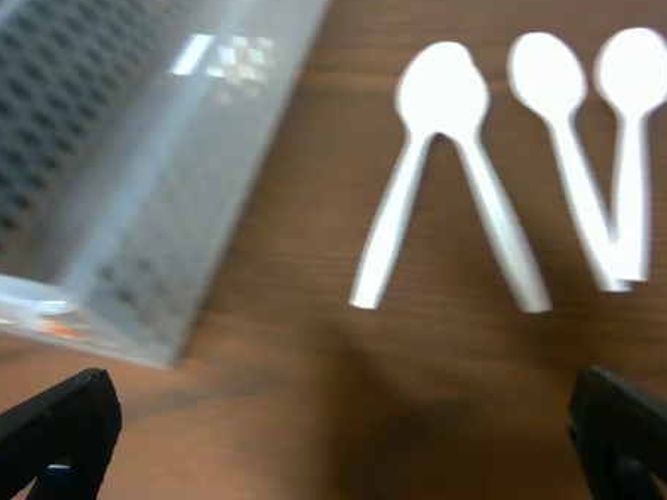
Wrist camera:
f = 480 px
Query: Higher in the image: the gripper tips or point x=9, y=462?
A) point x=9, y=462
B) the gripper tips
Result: B) the gripper tips
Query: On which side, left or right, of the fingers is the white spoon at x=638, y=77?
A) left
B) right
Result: B) right
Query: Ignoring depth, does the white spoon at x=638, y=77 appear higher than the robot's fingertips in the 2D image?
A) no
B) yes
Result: B) yes
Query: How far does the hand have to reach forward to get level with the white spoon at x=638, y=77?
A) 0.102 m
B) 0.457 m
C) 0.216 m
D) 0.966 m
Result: C) 0.216 m
